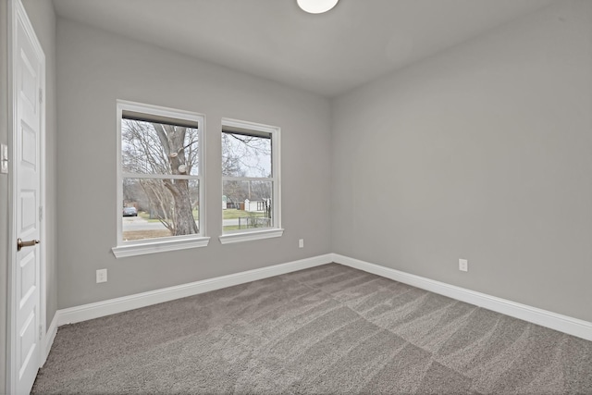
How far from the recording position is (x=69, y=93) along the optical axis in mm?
2441

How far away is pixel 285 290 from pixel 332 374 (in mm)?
1525

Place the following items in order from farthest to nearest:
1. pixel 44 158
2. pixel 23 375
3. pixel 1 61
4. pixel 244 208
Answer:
pixel 244 208
pixel 44 158
pixel 23 375
pixel 1 61

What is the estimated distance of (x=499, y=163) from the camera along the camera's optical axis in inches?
104

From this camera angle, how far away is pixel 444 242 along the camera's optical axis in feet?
10.1

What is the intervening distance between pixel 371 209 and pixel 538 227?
1.82 m

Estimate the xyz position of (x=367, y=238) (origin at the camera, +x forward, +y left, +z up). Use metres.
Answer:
(3.96, -1.03, -0.58)

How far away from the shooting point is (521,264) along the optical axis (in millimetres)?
2529

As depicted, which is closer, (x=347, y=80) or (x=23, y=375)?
(x=23, y=375)

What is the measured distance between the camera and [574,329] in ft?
7.28

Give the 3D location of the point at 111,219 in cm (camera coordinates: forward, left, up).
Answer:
(265, 177, -21)

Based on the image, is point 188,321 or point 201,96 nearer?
point 188,321

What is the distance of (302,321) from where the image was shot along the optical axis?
2.49m

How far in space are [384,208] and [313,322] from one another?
1.89 metres

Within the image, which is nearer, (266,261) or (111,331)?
(111,331)

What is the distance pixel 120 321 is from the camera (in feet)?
8.17

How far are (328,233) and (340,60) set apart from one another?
2.52 m

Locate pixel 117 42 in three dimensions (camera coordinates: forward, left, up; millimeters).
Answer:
(2670, 1728, 1501)

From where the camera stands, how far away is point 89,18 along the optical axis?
2449 millimetres

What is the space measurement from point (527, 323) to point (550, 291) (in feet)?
1.11

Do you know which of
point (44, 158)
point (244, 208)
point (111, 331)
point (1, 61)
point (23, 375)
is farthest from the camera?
point (244, 208)

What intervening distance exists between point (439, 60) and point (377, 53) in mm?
690

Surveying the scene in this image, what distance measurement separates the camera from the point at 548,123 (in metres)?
2.35
